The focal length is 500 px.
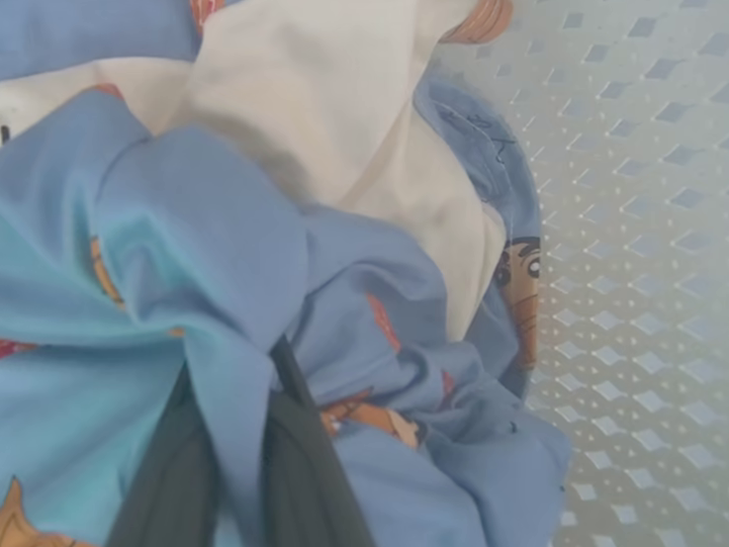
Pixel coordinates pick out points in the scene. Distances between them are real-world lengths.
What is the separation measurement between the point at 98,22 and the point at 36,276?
0.242ft

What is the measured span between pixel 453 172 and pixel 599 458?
0.105m

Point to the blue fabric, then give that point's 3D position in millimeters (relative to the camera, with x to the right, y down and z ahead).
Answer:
(203, 220), at (-25, -8, 75)

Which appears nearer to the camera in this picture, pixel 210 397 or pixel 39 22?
pixel 210 397

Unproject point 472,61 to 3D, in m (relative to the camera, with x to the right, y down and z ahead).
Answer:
(0.037, -0.075, 0.180)

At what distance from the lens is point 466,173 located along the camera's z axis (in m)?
0.192

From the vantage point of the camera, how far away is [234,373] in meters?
0.071

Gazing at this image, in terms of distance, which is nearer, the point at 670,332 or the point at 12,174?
the point at 12,174

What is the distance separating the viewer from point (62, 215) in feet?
0.247

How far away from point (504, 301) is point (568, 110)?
0.072 metres

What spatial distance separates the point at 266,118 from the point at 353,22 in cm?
3.3

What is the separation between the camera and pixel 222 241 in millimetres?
76

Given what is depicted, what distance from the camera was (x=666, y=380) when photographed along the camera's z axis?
0.539 ft

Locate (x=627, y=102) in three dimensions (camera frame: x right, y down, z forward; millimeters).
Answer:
(75, -50, 156)

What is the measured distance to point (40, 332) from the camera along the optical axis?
0.263 ft

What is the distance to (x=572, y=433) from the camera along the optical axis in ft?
0.635

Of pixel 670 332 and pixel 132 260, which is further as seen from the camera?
pixel 670 332

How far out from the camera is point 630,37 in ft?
0.476
